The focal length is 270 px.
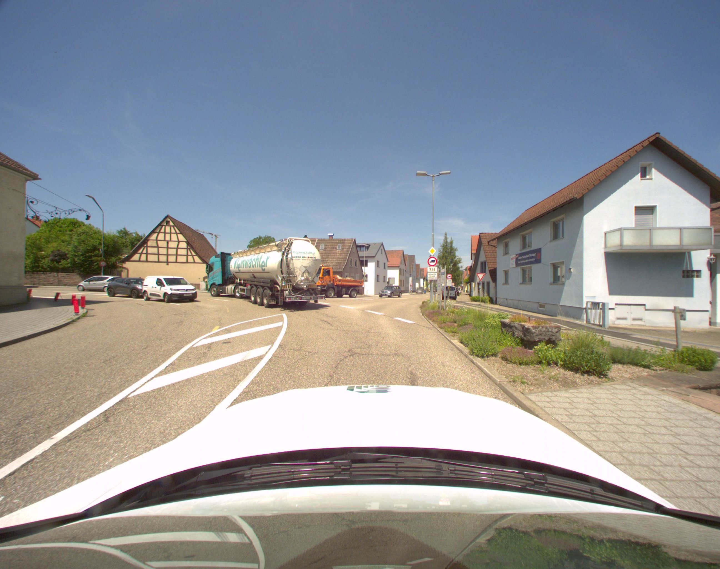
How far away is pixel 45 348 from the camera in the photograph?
252 inches

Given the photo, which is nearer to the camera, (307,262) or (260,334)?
(260,334)

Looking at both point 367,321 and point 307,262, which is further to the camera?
point 307,262

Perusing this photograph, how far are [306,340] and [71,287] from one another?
1503 inches

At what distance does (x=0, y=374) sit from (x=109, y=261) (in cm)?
3448

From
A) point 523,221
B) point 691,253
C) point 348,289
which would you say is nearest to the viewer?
point 691,253

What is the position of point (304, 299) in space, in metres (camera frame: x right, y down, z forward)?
(-3.17, 0.85, 13.99)

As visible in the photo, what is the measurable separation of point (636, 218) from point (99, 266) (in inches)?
1801

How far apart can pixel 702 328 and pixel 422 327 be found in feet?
48.4

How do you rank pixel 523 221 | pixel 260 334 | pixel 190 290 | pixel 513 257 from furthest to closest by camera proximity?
pixel 513 257
pixel 523 221
pixel 190 290
pixel 260 334

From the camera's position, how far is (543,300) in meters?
17.5

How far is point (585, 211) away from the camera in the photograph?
538 inches

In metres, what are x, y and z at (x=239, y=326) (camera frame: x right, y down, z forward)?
(-4.48, 1.51, 9.59)

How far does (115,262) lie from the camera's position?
31198 mm

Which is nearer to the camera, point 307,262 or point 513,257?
point 307,262

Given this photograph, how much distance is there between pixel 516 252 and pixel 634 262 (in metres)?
8.57

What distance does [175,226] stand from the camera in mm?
31783

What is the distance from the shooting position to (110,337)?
7640mm

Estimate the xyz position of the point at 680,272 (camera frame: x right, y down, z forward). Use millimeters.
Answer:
(15388, -497, 13133)

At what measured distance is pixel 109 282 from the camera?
2557 cm

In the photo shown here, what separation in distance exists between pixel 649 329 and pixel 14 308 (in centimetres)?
2994

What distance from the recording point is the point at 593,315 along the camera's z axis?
1341 centimetres

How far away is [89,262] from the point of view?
29.5 meters
